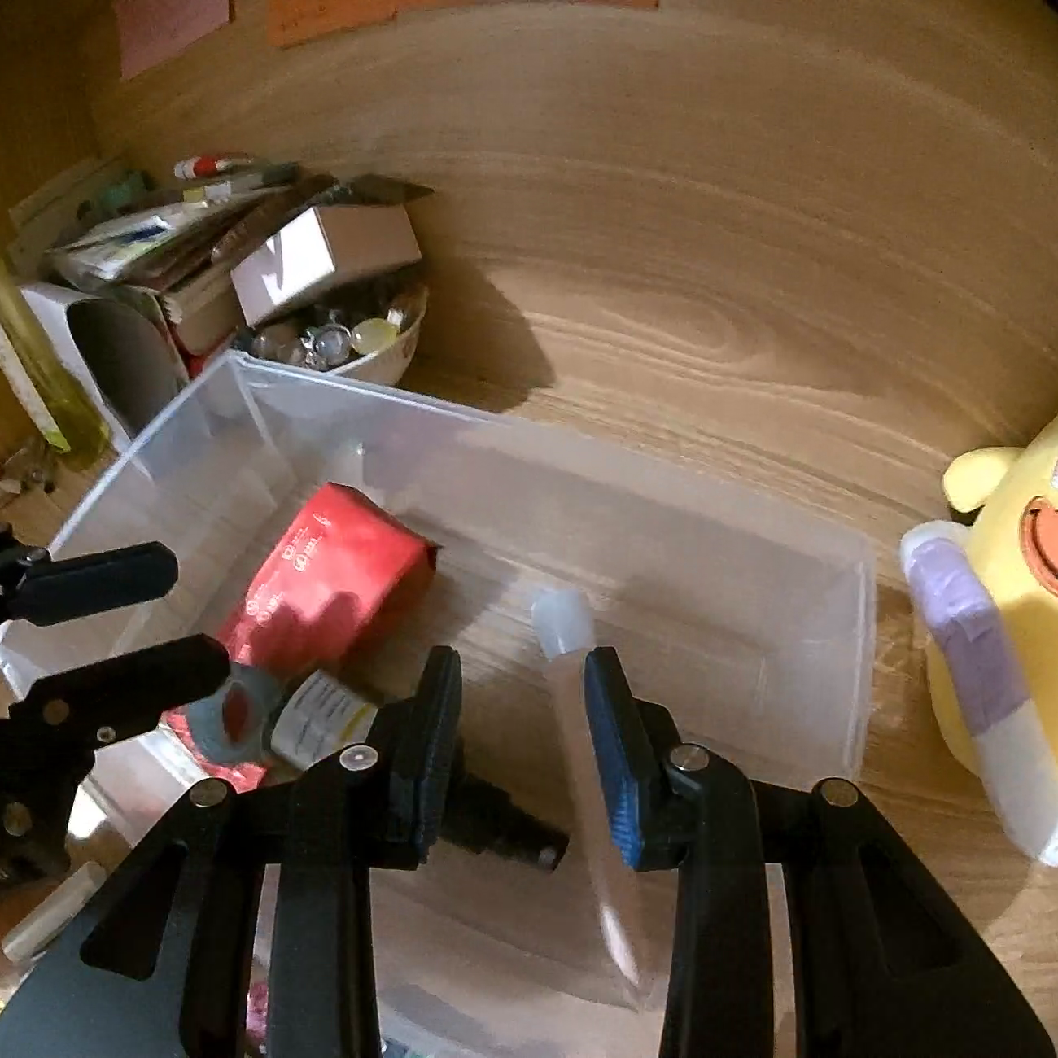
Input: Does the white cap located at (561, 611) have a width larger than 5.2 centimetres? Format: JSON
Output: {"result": false}
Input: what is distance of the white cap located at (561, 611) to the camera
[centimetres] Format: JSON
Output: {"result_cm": 17.8}
